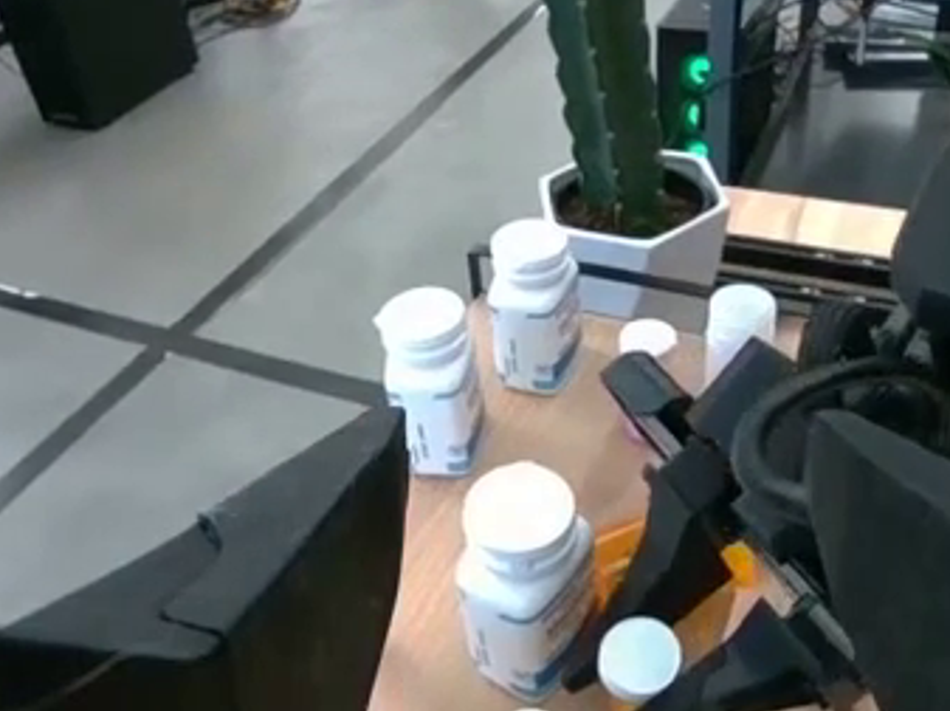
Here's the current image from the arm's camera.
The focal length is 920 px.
Rotate the picture 90 degrees anticlockwise: which edge, top or bottom, is the white cap at (641, 650) now closer to?
Answer: top
If you cropped rows off the top of the photo one at a time, which of the white cap at (641, 650) or the white bottle at (528, 540) would disappear first?
Answer: the white bottle
Compared with the white cap at (641, 650), does the white bottle at (528, 540) have more room between it and the photo's top edge?
Answer: no
